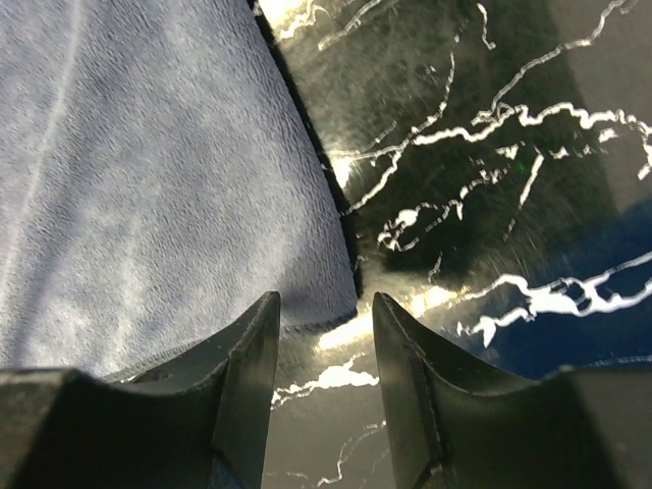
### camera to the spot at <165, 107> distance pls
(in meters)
0.160

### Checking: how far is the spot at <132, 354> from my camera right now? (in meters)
0.216

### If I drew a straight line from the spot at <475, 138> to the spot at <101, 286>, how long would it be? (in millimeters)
190

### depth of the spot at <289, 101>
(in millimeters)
148

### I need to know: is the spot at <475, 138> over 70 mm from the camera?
Yes.

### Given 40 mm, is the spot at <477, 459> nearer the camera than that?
No.

